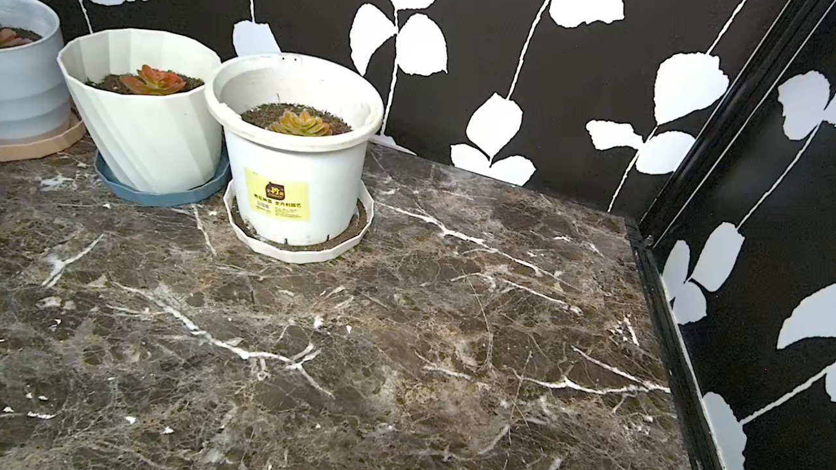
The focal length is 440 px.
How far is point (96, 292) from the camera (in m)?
0.393
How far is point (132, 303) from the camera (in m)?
0.395
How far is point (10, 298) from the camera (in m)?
0.371
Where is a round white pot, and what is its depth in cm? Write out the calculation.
Position in the image: (296, 175)
Edge pixels: (230, 164), (381, 120)
Size in the image = √((381 - 230)² + (164 - 120)²) = 157 px
Physical size ≈ 15.2 cm
Depth = focal length × physical size / size in the image = 440 × 15.2 / 157 = 42.6 cm
